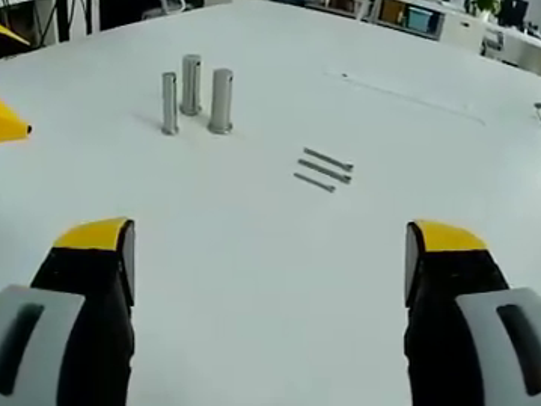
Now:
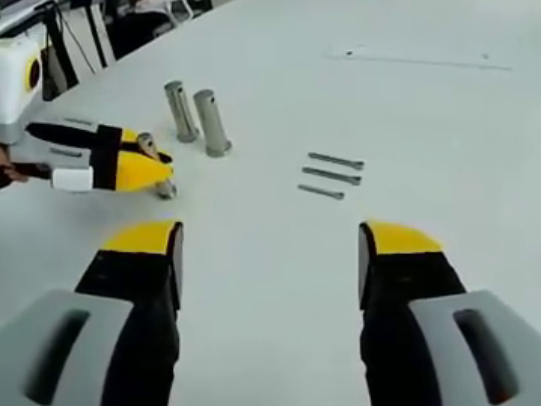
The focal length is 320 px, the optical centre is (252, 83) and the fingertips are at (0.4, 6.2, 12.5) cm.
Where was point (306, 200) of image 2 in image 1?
[300, 188]
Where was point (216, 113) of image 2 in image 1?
[229, 93]
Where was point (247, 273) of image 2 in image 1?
[243, 242]
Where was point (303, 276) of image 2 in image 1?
[296, 252]
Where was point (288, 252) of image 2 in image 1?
[283, 229]
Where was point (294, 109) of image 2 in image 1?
[292, 109]
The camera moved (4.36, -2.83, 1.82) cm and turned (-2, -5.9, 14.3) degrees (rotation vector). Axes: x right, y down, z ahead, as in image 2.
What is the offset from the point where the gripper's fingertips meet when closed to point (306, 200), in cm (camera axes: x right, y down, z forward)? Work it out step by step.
Match in image 1: (300, 188)
Lens distortion: small
Corrected for the turn = (300, 188) rotated by (2, 5.9, -14.3) degrees = (357, 159)
Parallax in x = 357 − 306 = 51 px
Pixels from centre = 357 − 252 = 105 px
Depth = (focal length × move right − pixels from centre × move ahead) ÷ parallax = (320 × 4.36 − 105 × 1.82) ÷ 51 = (1395.2 − 191.1) ÷ 51 = 1204.1 ÷ 51 = 23.6 cm
Right of the camera ≈ 4.2 cm
Down from the camera ≈ 9.2 cm
From the fingertips = (right, down, depth) − fingertips = (4.2, 9.2, 23.6) − (0.4, 6.2, 12.5) = (3.8, 3.0, 11.1) cm
Is that point where the fingertips would close? no
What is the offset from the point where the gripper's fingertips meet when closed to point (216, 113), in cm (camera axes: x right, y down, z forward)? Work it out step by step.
Match in image 1: (229, 93)
Lens distortion: small
Corrected for the turn = (229, 93) rotated by (2, 5.9, -14.3) degrees = (263, 83)
Parallax in x = 263 − 216 = 47 px
Pixels from centre = 263 − 252 = 11 px
Depth = (focal length × move right − pixels from centre × move ahead) ÷ parallax = (320 × 4.36 − 11 × 1.82) ÷ 47 = (1395.2 − 20.02) ÷ 47 = 1375.18 ÷ 47 = 29.3 cm
Right of the camera = (x − centre x) × depth ÷ focal length = (216 − 252) × 29.3 ÷ 320 = -3.3 cm
Down from the camera = (y − centre y) × depth ÷ focal length = (113 − 83) × 29.3 ÷ 320 = 2.7 cm
From the fingertips = (right, down, depth) − fingertips = (-3.3, 2.7, 29.3) − (0.4, 6.2, 12.5) = (-3.7, -3.5, 16.8) cm
Is that point where the fingertips would close? no
